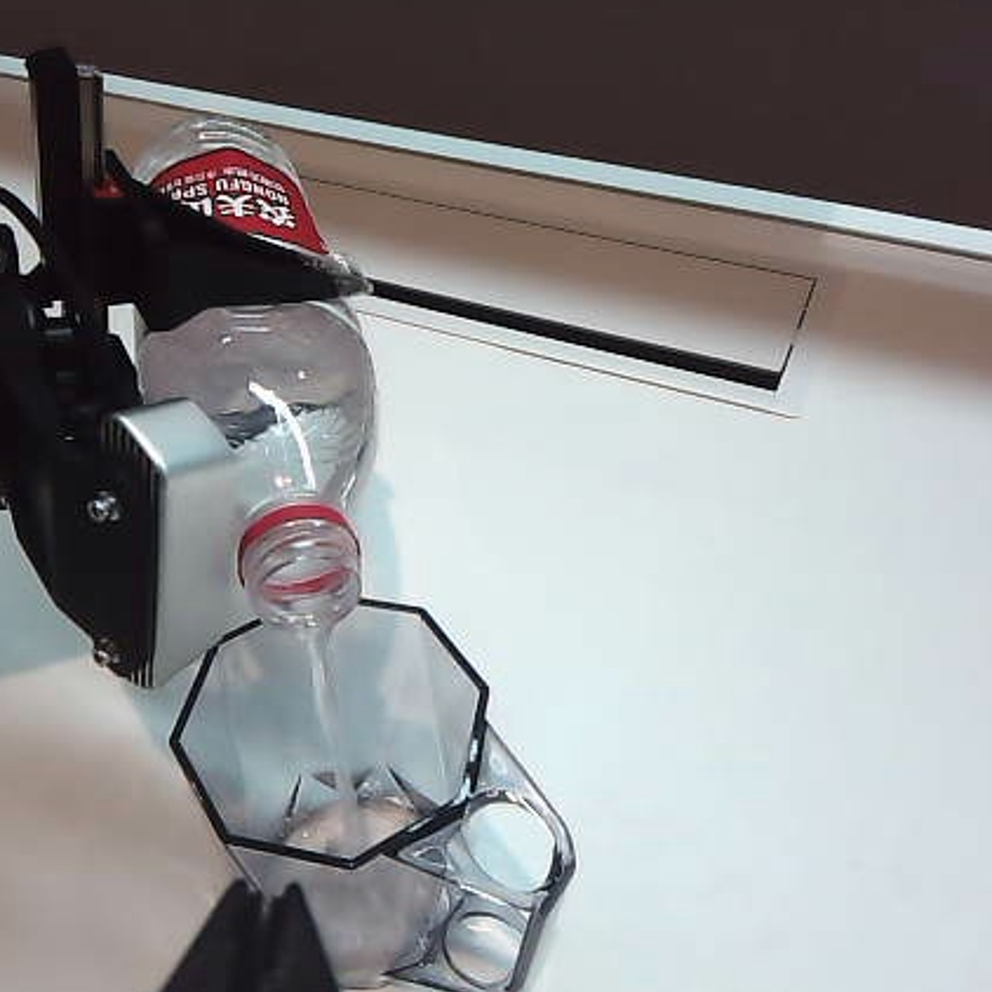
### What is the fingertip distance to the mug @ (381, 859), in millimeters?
approximately 156mm

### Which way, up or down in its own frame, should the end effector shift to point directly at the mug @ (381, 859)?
down

